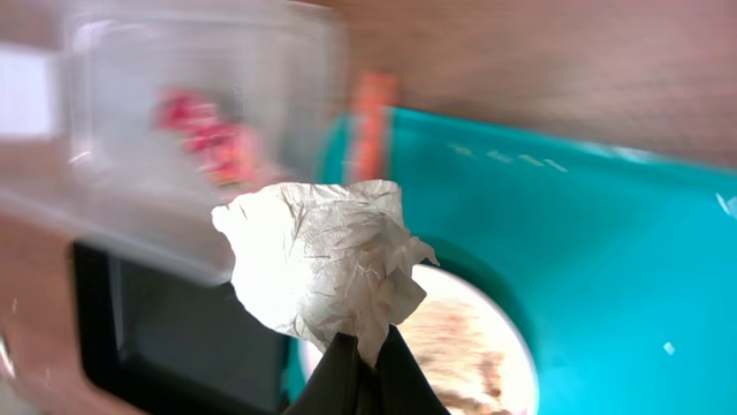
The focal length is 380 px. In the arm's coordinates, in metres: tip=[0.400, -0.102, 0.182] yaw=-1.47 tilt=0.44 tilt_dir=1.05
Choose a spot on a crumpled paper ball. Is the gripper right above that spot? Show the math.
Crumpled paper ball: pixel (323, 265)
Going straight down, the gripper lands at: (462, 206)
Gap right in the picture ≈ -0.009 m
Gap up in the picture ≈ 0.020 m, after correcting for the viewing angle (in raw pixels, the point is below the landing spot)
Picture right, in the arm's axes = (cos(yaw), sin(yaw)) = (cos(-1.47), sin(-1.47)) = (0.101, -0.995)
Picture up, in the arm's axes = (-sin(yaw), cos(yaw)) = (0.995, 0.101)
Move = gap right · picture right + gap up · picture up = -0.009 · (0.101, -0.995) + 0.020 · (0.995, 0.101) = (0.019, 0.011) m
New position = tip + move = (0.400, -0.102) + (0.019, 0.011) = (0.419, -0.091) m
Distance to move = √(0.019² + 0.011²) = 0.022 m
Lined up (within 0.02 m)? 0.022 ≥ 0.02, so no
